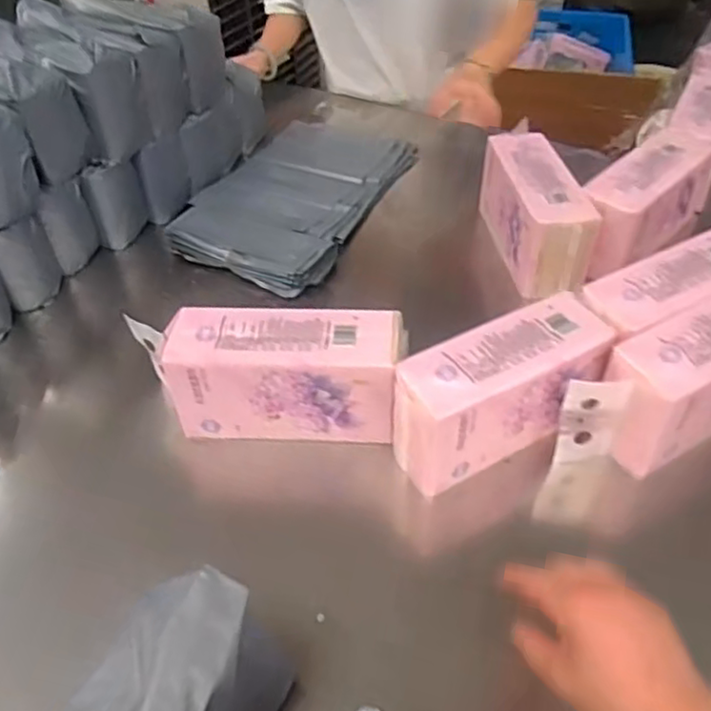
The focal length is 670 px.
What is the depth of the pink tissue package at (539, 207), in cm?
97.6
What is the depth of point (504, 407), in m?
0.667
